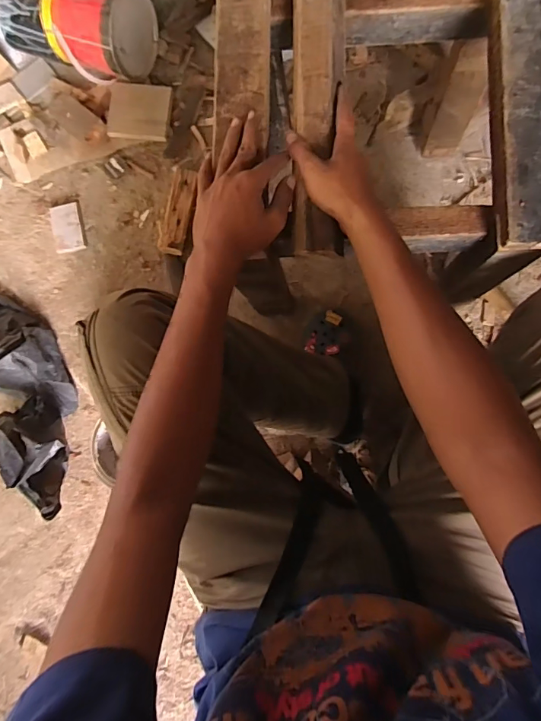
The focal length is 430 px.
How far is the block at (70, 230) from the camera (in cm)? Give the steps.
Edge pixels: (62, 204), (71, 253)
Actual size ≈ 10.5 cm
Size in the image = sqrt((71 - 62)^2 + (253 - 204)^2) = 50 px
Distance = focal length * actual size / size in the image = 430 * 10.5 / 50 = 90.3 cm
